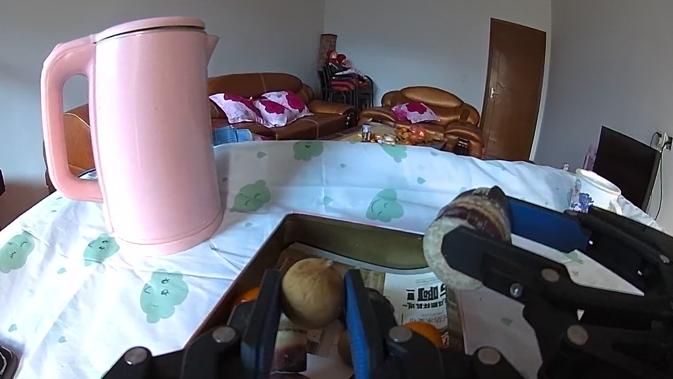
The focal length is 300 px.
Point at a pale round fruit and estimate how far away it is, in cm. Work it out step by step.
Pixel: (312, 292)
Edge pixels: (281, 287), (343, 298)
Span in pixels = √((343 - 281)² + (298 - 287)²) = 63 px
True span ≈ 2.3 cm
Depth = focal length × true span / span in pixels = 300 × 2.3 / 63 = 11.0 cm
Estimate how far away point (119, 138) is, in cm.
22.3
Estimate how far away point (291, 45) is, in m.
3.648
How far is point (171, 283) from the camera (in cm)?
23.2
